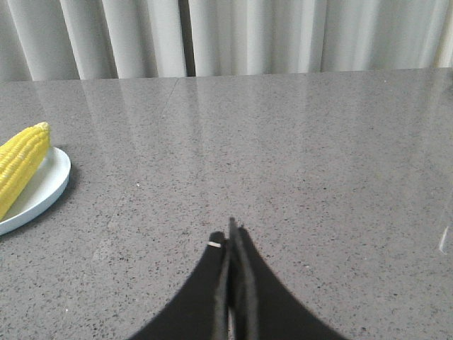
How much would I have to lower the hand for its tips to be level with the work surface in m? about 0.156 meters
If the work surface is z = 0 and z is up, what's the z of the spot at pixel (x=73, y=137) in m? about 0.000 meters
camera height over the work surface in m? about 0.245 meters
